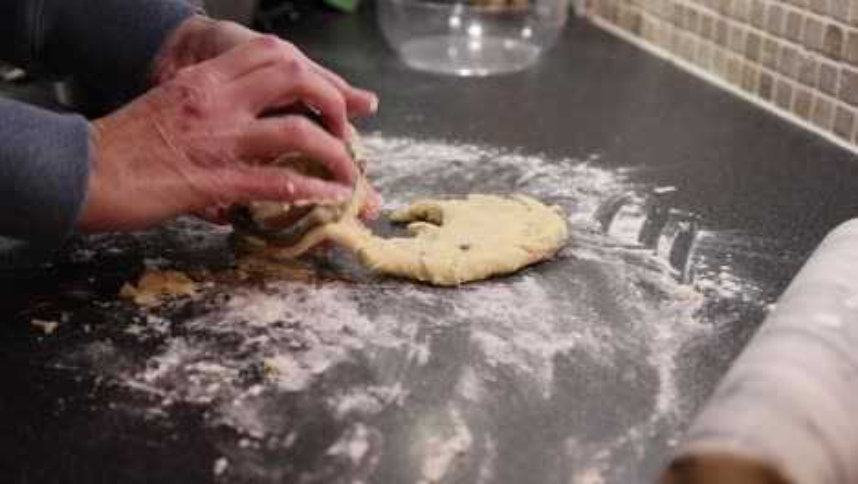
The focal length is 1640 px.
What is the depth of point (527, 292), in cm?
88.9
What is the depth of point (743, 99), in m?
1.217
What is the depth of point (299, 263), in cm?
91.9
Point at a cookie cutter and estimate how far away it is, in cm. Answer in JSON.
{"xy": [297, 211], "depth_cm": 88.6}
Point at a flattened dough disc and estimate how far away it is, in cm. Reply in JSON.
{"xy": [448, 239], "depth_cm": 92.3}
